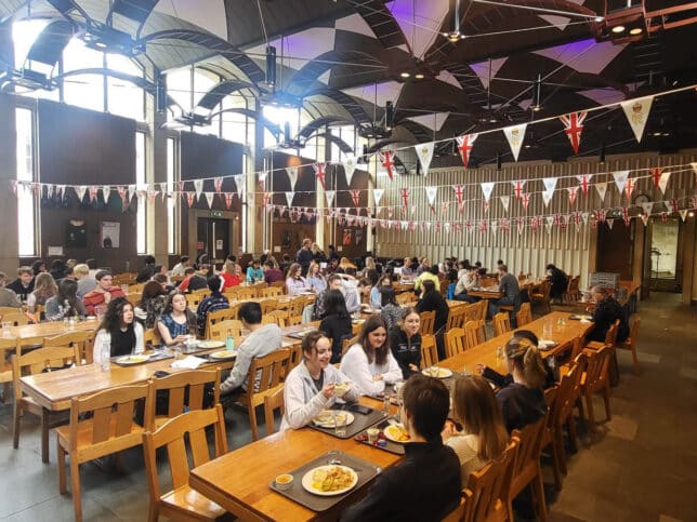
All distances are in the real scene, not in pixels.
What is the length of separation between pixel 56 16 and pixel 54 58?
3.96 ft

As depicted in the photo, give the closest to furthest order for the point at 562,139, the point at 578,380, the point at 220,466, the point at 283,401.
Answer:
the point at 220,466
the point at 283,401
the point at 578,380
the point at 562,139

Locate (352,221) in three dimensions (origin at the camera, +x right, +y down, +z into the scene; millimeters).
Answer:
(196, -1799, 19703)

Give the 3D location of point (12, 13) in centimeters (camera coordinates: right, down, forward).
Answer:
(-758, -561, 1032)

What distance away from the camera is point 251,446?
2.43 meters

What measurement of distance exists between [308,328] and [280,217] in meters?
12.4

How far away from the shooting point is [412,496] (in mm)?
1694

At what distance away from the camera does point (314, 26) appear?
9.88 meters

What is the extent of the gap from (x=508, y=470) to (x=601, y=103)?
12.8 m

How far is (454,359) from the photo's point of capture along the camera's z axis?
13.8ft

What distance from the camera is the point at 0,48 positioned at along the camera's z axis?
10438 millimetres

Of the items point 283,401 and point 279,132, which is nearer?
point 283,401

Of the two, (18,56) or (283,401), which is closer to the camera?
(283,401)

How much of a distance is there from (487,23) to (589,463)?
6801mm

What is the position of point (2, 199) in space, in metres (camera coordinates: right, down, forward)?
(-8.00, -1.43, 10.60)

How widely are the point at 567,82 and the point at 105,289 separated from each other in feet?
32.2

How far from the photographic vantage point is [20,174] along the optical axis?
36.0ft

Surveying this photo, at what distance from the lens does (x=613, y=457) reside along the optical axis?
3898 millimetres

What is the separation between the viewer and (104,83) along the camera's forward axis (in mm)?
12481

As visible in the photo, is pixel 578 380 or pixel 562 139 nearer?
pixel 578 380

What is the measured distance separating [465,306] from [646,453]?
3628 millimetres

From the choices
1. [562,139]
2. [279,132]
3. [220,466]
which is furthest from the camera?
[562,139]

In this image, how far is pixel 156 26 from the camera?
1190 centimetres
